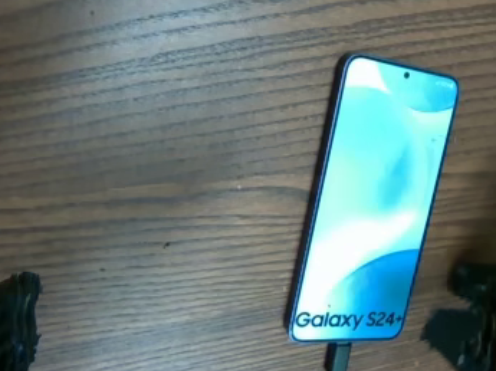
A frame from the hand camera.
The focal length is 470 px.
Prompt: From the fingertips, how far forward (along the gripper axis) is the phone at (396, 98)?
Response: 16.0cm

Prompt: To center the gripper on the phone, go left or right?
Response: right

